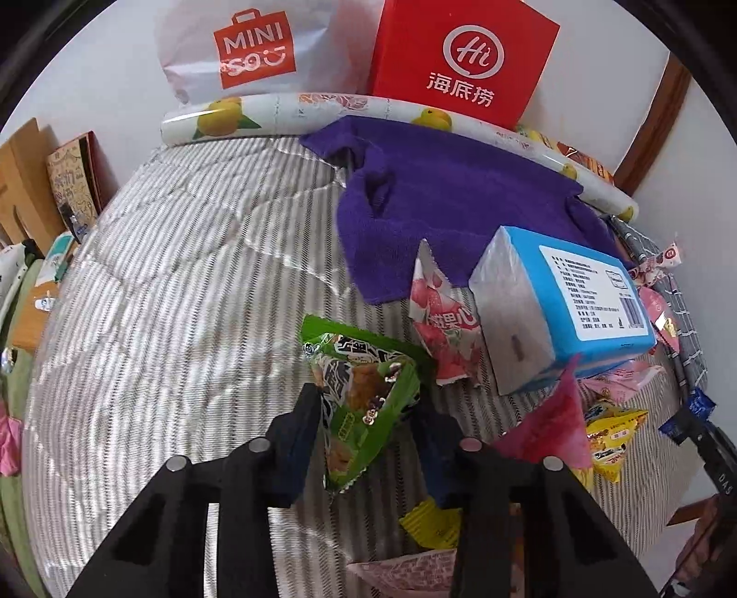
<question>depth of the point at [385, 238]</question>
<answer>0.155 m or so.</answer>
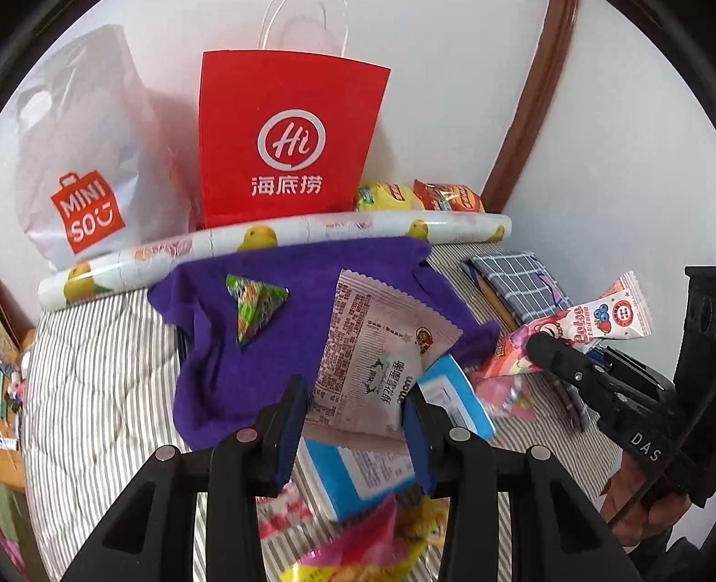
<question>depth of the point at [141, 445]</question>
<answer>0.168 m or so.</answer>
